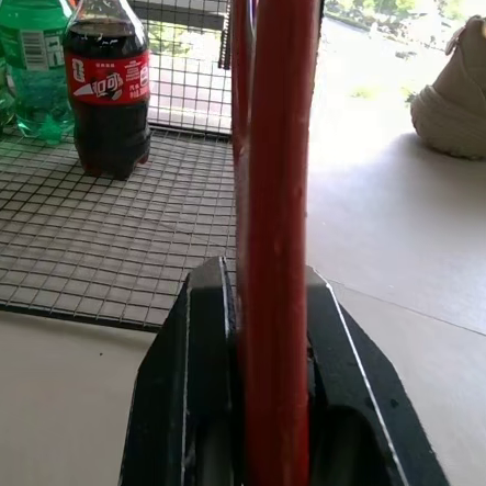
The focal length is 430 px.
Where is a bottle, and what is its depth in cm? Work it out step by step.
Pixel: (105, 44)
Edges: (67, 73), (147, 72)
Apparent span = √((147 - 67)² + (73 - 72)²) = 80 px
Real span ≈ 5.5 cm
Depth = focal length · real span / apparent span = 430 · 5.5 / 80 = 29.6 cm
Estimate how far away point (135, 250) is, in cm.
27.9
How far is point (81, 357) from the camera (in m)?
0.211
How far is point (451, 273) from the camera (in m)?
0.293
